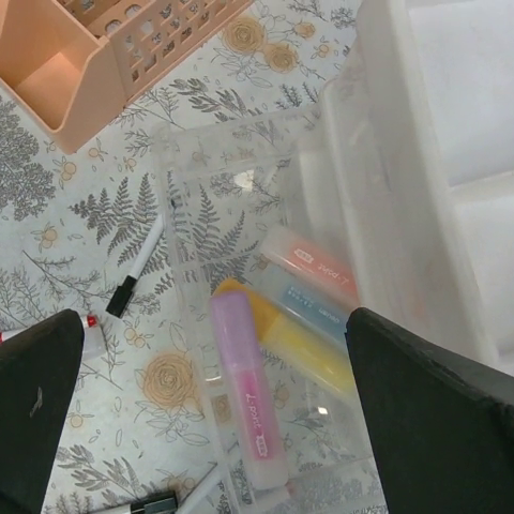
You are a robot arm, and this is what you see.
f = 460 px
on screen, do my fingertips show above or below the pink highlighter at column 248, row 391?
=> above
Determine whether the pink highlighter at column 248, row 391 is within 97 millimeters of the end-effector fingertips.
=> no
